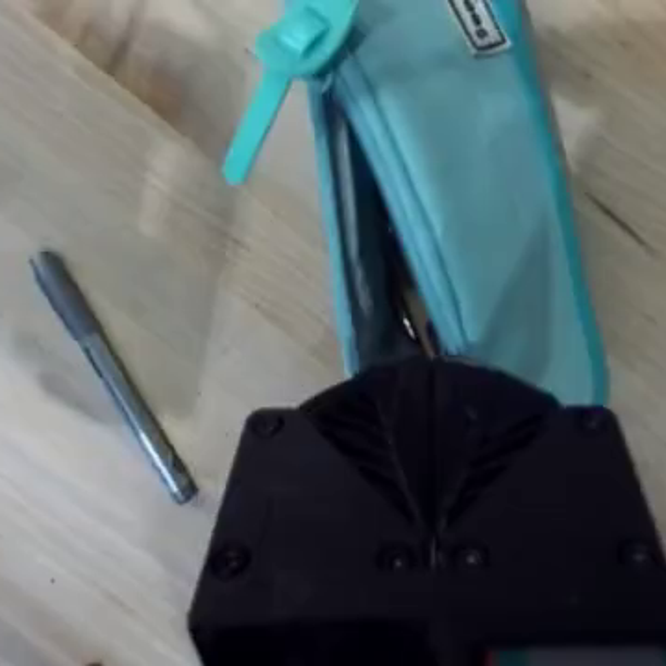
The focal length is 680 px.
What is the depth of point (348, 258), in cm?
21.5
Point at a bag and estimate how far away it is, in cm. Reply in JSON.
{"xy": [444, 195], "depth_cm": 19.7}
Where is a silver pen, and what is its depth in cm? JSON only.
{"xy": [67, 298], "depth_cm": 32.5}
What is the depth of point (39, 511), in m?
0.380
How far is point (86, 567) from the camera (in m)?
0.386
